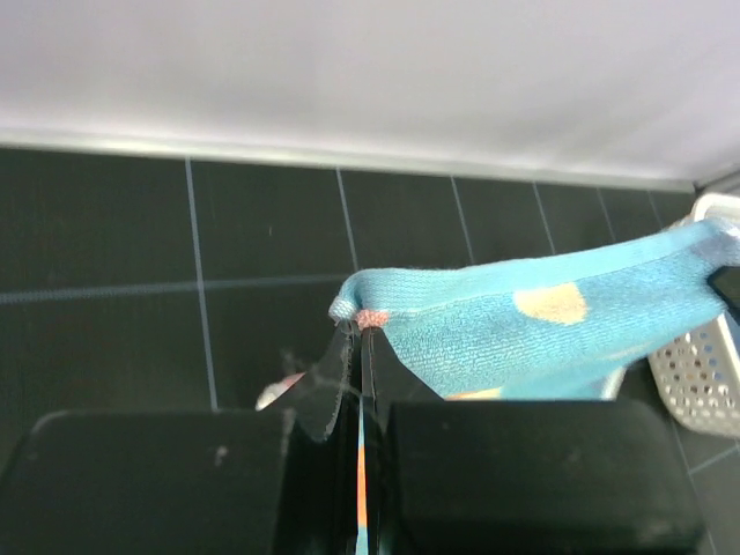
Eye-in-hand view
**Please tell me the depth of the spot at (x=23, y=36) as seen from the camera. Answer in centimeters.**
The camera is separated from the spot at (x=23, y=36) by 20.0 centimeters.

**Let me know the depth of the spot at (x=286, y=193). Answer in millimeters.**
The estimated depth of the spot at (x=286, y=193) from the camera is 310 millimeters.

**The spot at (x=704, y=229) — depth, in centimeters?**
The distance between the lens and the spot at (x=704, y=229) is 24.0 centimeters.

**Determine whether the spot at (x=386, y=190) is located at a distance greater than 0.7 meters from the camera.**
no

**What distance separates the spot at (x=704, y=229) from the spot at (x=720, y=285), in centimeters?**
The straight-line distance between the spot at (x=704, y=229) and the spot at (x=720, y=285) is 3.2 centimeters.

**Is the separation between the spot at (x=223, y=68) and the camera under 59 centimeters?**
yes

